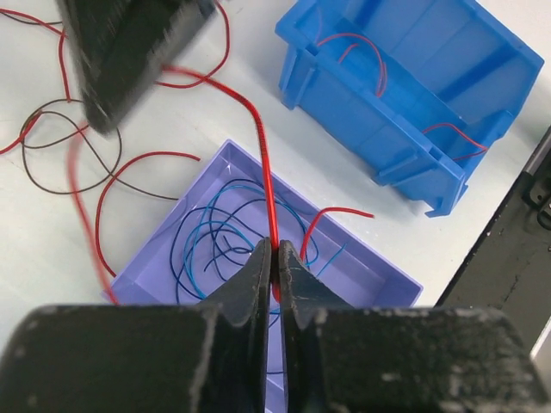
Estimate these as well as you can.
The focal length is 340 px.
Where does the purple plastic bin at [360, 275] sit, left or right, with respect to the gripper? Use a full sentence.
In this image, the purple plastic bin at [360, 275] sits on the gripper's right.

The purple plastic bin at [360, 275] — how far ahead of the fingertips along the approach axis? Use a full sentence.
In the pointing direction, the distance still to close between the jaws and the purple plastic bin at [360, 275] is 0.097 m.

